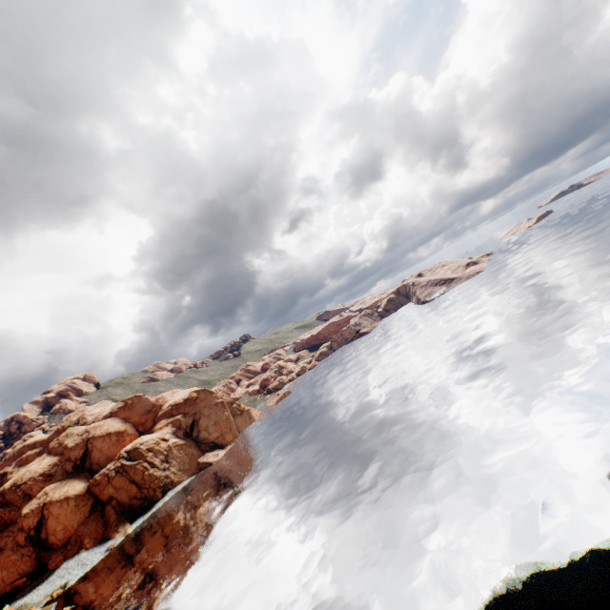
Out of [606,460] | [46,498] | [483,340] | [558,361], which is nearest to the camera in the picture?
[606,460]

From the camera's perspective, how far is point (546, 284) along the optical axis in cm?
6775

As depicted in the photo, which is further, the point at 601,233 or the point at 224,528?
the point at 601,233

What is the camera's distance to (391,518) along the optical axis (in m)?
30.3

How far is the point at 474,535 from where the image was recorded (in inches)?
942

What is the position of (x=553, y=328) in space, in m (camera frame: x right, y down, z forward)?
(38.82, 3.65, 47.69)

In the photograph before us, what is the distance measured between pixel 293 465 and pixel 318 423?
44.7 feet

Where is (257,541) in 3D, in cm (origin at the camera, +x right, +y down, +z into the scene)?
(-602, 3024, 3894)

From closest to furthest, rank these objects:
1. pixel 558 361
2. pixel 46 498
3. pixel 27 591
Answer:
1. pixel 558 361
2. pixel 27 591
3. pixel 46 498

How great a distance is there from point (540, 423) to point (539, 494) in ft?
29.7

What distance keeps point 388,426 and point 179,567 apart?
119 feet

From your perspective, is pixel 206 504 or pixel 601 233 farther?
pixel 601 233

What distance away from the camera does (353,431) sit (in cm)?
5328

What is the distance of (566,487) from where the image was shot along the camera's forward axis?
76.7ft

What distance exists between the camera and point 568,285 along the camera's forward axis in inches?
2375

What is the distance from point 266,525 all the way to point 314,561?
13.0 meters

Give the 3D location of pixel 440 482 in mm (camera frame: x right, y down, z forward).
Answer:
(13777, 18031, 30938)

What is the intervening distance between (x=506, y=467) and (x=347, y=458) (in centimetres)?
2276

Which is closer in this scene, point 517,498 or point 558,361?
point 517,498

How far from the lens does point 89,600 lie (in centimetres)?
4950

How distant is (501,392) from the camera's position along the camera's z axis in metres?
39.6

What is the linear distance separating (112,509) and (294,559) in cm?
6580

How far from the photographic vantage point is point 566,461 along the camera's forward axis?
2534cm
